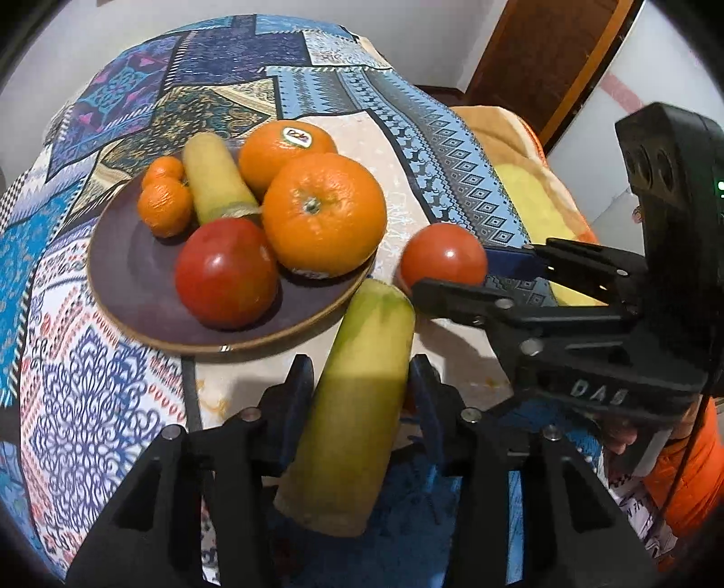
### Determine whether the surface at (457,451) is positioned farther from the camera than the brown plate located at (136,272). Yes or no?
no

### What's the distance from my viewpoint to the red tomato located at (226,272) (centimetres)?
Around 9.6 centimetres.

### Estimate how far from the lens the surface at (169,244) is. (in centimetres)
Approximately 13.9 centimetres.

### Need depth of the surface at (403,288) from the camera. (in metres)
The depth is 0.151 metres.

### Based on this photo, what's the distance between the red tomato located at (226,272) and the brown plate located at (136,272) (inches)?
~3.3 inches

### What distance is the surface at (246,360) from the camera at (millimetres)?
About 121 millimetres from the camera.

